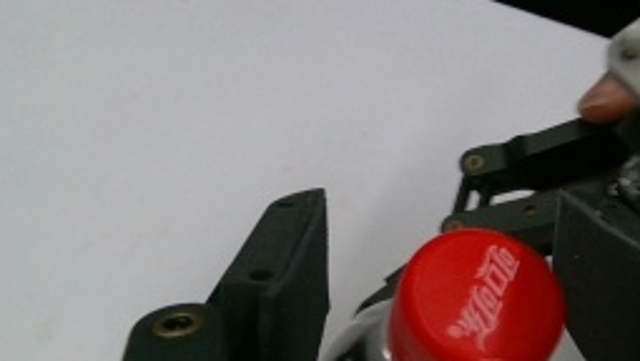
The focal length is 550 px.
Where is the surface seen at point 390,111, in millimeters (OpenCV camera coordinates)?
(50, -48, 383)

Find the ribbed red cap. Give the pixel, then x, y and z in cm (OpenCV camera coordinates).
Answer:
(478,319), at (2.9, 2.6, 9.6)

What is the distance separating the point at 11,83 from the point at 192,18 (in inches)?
5.01

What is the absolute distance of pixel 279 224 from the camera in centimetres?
9.8

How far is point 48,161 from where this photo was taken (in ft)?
1.146

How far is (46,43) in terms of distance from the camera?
0.412 meters

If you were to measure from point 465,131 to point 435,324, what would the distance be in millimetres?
294

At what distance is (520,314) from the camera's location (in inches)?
3.80

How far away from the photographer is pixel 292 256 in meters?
0.087

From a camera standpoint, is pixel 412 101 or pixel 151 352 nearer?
pixel 151 352

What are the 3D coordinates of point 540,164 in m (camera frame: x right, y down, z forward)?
(0.067, -0.005, 0.159)

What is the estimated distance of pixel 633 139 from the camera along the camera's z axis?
0.355ft

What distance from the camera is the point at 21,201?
33.1 cm

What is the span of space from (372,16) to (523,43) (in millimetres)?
124

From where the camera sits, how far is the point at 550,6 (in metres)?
0.621

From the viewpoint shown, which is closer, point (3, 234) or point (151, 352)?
point (151, 352)

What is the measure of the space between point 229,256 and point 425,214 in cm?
11.7

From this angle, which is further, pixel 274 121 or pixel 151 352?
pixel 274 121
